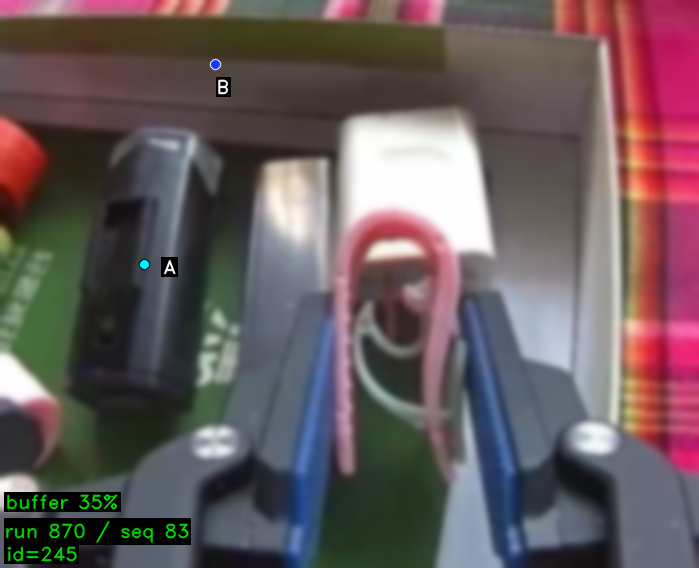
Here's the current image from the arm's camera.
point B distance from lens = 169 mm
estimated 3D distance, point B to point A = 63 mm
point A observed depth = 139 mm
